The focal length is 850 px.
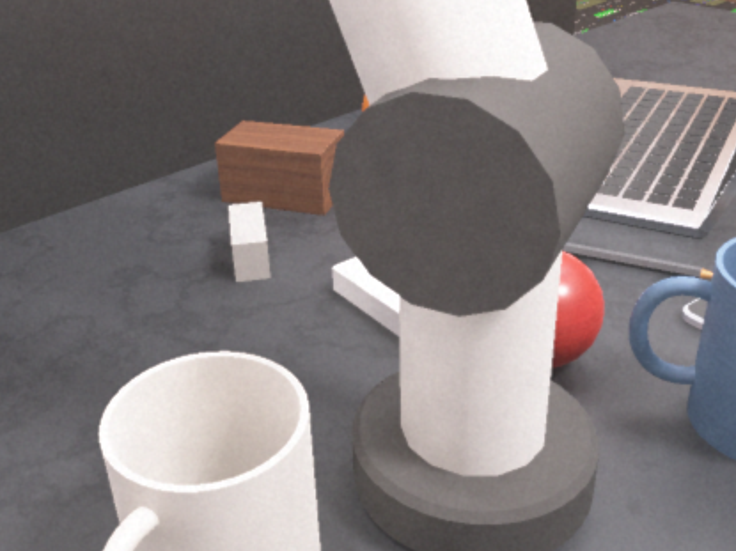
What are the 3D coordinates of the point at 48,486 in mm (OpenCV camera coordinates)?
(-172, 114, 452)

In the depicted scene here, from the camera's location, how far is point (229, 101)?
1.01 meters

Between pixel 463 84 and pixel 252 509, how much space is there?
0.596 feet

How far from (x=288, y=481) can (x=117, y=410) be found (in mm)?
84

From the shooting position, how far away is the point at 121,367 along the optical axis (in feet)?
1.77

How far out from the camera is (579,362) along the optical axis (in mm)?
535

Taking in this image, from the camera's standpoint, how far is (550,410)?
445 millimetres

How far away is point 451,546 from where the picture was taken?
0.40m

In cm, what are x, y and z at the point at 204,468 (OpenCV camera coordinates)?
(-8.2, 9.7, 42.8)

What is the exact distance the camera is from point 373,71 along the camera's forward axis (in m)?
0.33

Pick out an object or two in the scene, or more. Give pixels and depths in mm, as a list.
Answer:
- block (249, 241): 612 mm
- pencil (637, 261): 622 mm

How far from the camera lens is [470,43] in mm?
310

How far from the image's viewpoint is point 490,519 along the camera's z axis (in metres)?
0.39
